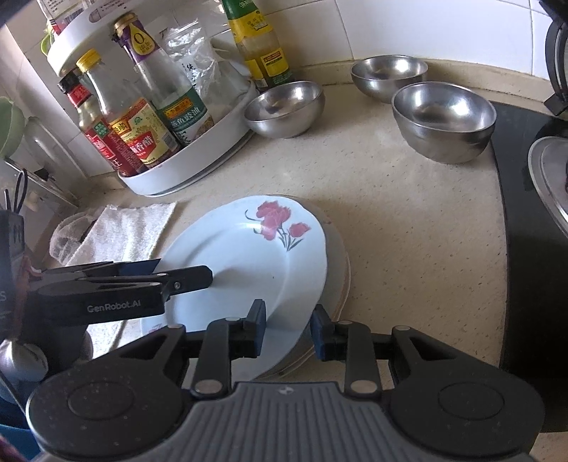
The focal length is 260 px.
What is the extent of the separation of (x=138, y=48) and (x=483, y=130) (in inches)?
15.56

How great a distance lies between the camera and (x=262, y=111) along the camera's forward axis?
35.5cm

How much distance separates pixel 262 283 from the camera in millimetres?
175

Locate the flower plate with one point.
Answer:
(249, 263)

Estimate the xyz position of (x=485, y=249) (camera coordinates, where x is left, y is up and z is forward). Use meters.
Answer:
(-0.167, -0.002, 0.175)

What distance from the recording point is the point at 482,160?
22.0cm

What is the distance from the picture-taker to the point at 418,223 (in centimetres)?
21.3

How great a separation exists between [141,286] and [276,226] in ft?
0.338

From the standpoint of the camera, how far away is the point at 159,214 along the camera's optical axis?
0.361 meters

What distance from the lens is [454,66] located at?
283 millimetres

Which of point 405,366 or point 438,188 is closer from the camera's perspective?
point 405,366

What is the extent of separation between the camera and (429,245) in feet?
0.652

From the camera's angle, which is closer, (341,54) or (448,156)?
(448,156)

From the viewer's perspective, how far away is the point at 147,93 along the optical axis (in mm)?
282

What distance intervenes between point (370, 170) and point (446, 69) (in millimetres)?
265

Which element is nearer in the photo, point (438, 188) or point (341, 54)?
point (438, 188)

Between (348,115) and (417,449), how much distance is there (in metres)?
0.388

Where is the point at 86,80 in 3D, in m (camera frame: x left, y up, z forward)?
(0.299, 0.250, 0.251)
